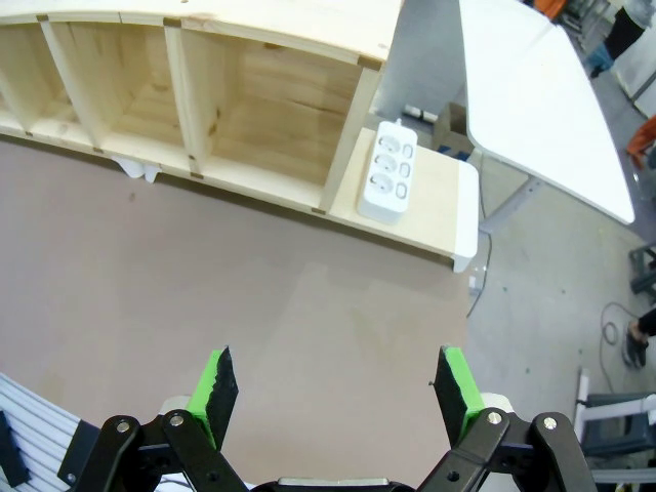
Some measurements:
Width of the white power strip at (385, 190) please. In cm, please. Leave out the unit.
7.0

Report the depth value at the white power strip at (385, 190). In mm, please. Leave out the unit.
535

